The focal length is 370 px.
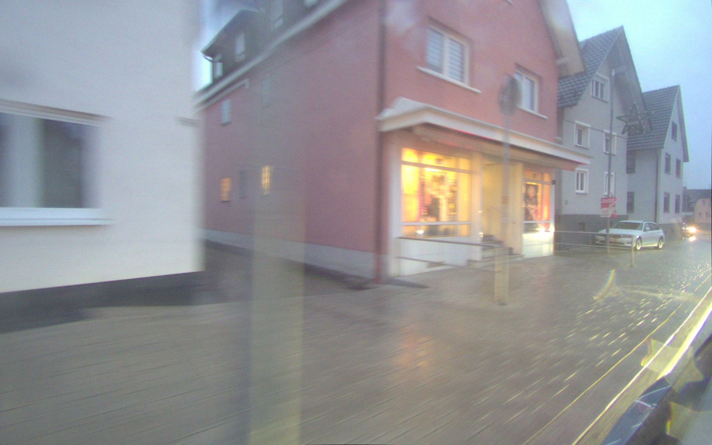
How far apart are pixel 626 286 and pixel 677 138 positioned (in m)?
28.1

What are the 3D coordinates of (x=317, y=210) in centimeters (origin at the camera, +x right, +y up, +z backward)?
(-95, 23, -1042)

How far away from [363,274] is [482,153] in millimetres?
4464

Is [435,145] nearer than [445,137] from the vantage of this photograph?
No

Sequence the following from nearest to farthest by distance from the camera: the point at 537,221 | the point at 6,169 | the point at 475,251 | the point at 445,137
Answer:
the point at 6,169
the point at 445,137
the point at 475,251
the point at 537,221

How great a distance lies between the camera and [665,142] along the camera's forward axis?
25134 millimetres

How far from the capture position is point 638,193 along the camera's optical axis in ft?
87.8

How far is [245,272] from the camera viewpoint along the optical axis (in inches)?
360

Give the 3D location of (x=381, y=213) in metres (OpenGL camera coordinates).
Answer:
(0.69, 0.10, -8.31)

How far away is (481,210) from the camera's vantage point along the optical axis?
389 inches

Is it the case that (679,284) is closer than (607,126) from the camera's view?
Yes

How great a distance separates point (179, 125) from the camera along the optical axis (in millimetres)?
5137

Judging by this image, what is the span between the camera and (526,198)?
12.1 meters

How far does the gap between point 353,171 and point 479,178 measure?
3487mm

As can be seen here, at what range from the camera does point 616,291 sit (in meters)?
7.35

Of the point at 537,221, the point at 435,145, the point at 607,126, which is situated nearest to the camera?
the point at 435,145

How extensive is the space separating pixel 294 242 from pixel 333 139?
3.45 metres

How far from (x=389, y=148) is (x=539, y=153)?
540cm

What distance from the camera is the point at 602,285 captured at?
7.97 meters

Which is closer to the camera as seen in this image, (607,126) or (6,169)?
(6,169)

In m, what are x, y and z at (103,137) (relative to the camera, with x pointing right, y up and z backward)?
(-3.04, 0.95, -4.52)

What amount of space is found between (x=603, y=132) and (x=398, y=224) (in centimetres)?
1819

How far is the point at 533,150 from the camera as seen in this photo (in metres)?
11.0
